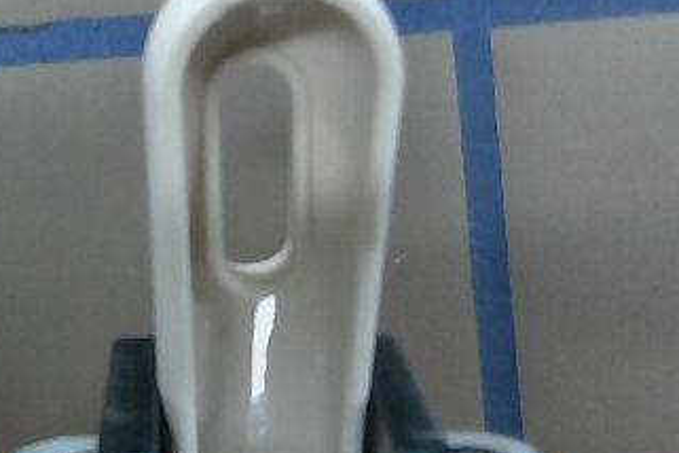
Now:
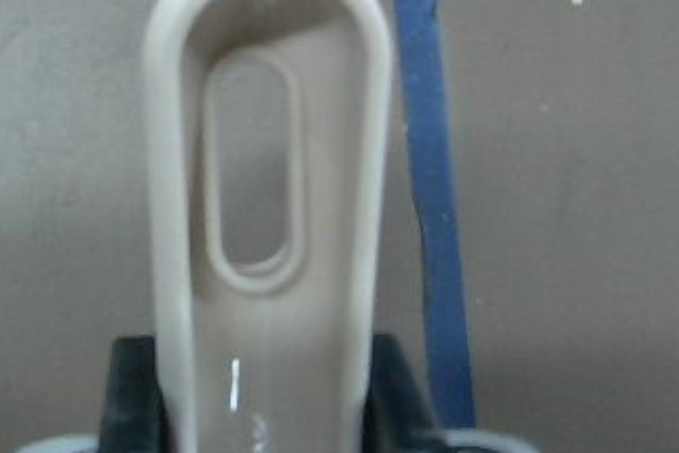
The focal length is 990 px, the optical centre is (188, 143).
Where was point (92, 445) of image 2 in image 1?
on the gripper
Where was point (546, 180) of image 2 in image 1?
out of view
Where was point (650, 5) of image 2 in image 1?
out of view
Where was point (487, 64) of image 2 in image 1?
out of view
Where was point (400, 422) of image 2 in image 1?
on the gripper
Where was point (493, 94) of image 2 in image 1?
out of view
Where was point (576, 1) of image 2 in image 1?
out of view
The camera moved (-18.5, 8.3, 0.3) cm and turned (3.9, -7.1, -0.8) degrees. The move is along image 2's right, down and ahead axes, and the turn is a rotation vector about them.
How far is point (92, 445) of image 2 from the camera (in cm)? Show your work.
In image 1: it moves with the camera, so can't triangulate
Depth by eye ≈ 12.0 cm
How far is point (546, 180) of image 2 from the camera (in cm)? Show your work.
In image 1: out of view, so can't triangulate
Depth by eye ≈ 23.3 cm
